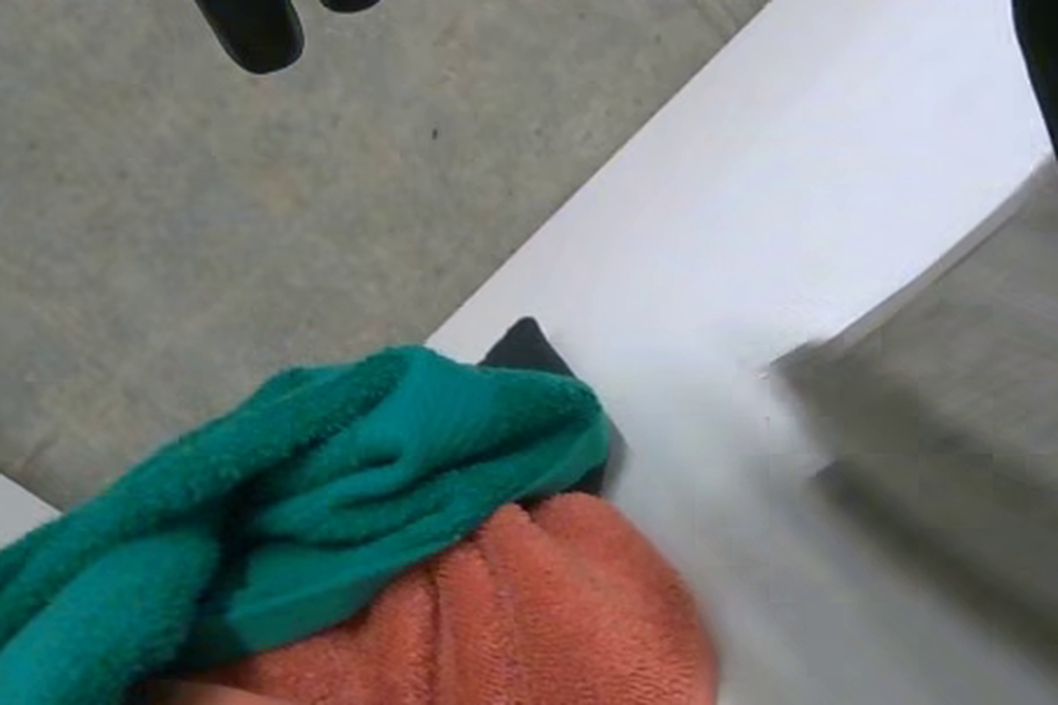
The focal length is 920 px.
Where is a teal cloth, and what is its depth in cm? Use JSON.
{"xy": [266, 524], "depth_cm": 29.2}
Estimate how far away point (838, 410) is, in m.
0.30
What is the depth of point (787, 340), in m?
0.34
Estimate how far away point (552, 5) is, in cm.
62.9
